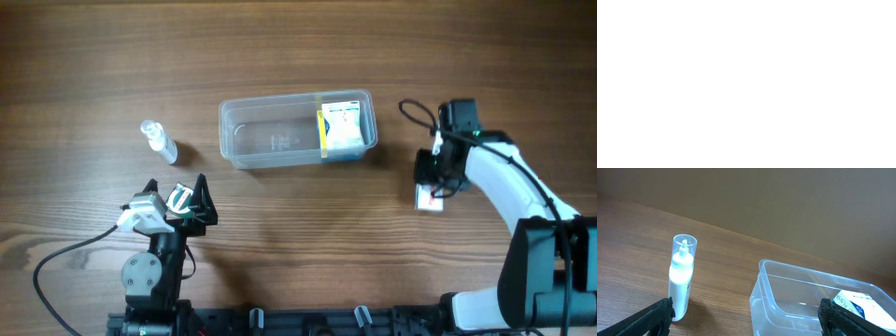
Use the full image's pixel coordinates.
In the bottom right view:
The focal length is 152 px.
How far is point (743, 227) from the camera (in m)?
0.599
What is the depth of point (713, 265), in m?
0.392
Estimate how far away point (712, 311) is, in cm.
27.8
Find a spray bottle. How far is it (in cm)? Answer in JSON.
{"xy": [681, 282], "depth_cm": 19.7}
